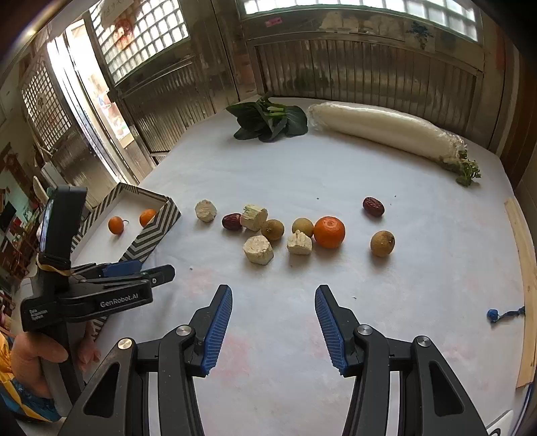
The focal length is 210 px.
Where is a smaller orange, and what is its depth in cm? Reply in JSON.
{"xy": [329, 230], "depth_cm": 20.2}
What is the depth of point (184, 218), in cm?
29.0
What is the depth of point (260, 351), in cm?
16.8
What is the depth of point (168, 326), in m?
0.196
